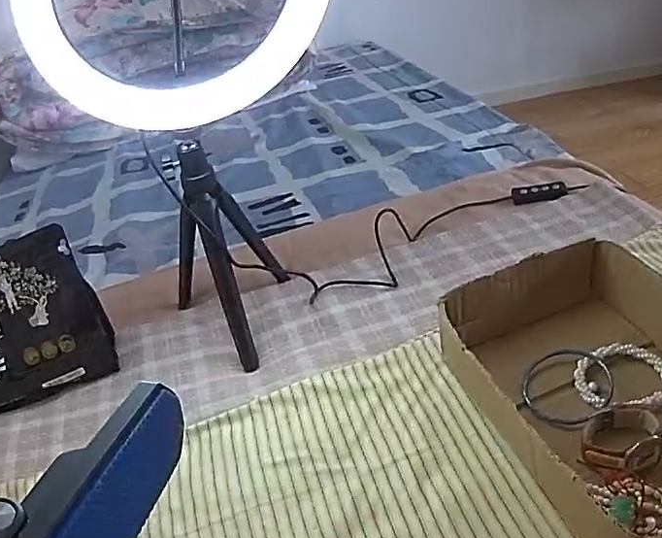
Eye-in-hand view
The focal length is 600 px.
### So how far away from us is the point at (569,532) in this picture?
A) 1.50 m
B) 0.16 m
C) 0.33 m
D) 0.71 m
C

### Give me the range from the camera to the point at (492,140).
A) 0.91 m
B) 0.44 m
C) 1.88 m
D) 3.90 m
A

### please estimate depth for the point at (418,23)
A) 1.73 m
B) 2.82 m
A

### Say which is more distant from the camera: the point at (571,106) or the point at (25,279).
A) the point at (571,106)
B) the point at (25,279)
A

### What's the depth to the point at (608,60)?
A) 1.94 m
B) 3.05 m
A

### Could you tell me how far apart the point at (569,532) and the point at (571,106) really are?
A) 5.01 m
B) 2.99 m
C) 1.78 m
C

